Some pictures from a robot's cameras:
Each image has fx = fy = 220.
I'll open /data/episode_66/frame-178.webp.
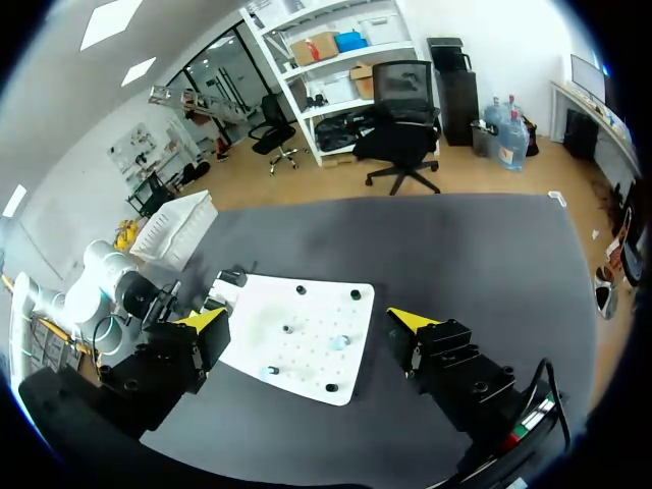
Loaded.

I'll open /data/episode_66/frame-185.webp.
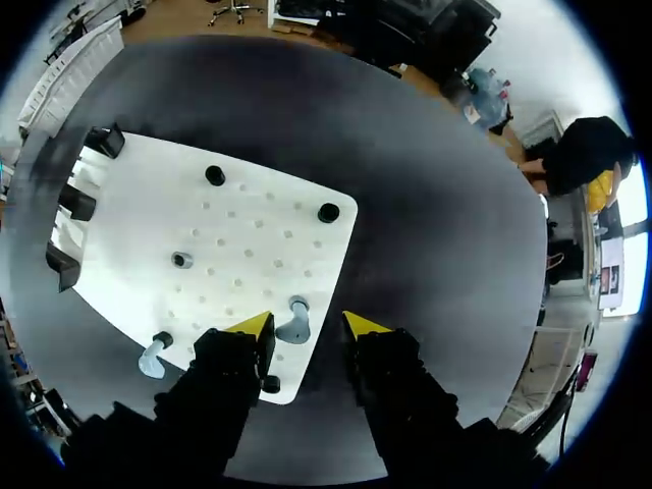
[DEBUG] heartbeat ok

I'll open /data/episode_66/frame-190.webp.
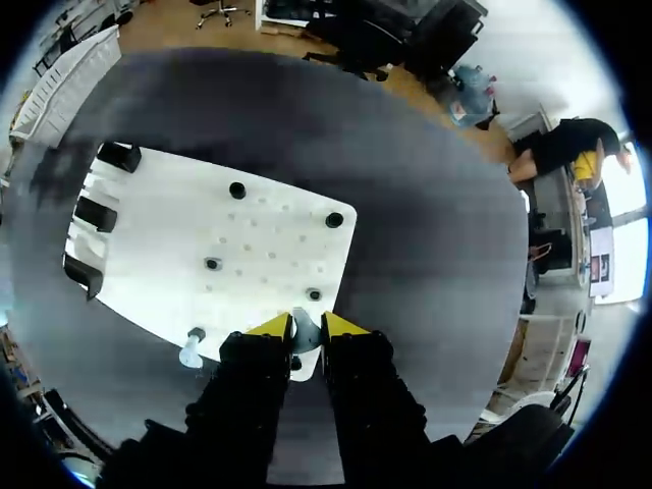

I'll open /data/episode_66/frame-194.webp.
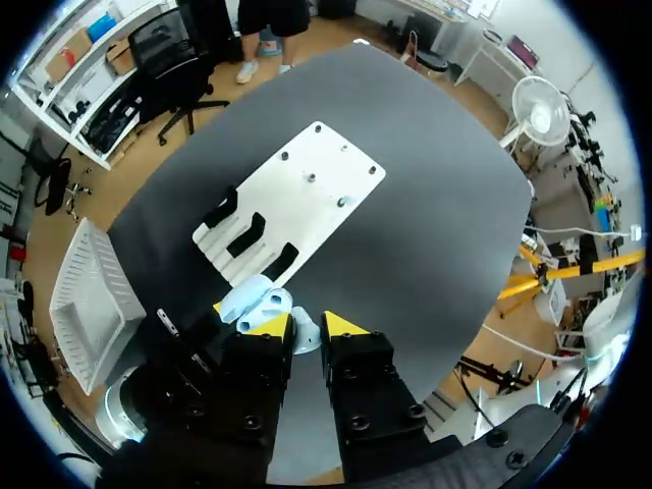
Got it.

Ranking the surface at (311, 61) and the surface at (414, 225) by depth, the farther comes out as the surface at (311, 61).
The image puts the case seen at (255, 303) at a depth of 0.5 feet.
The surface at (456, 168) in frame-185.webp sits 0.6 feet from the camera.
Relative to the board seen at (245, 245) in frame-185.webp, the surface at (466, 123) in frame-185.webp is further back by 0.2 feet.
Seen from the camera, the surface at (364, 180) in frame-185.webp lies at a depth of 0.5 feet.
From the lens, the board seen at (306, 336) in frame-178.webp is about 0.8 feet away.
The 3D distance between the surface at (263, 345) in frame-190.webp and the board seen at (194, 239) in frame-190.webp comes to 0.4 feet.
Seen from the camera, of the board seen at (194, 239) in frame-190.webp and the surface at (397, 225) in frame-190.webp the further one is the surface at (397, 225) in frame-190.webp.
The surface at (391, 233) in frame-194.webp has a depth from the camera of 1.0 feet.
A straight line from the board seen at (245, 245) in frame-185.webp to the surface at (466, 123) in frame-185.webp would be 1.0 feet long.
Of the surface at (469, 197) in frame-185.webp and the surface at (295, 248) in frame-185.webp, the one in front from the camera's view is the surface at (295, 248) in frame-185.webp.
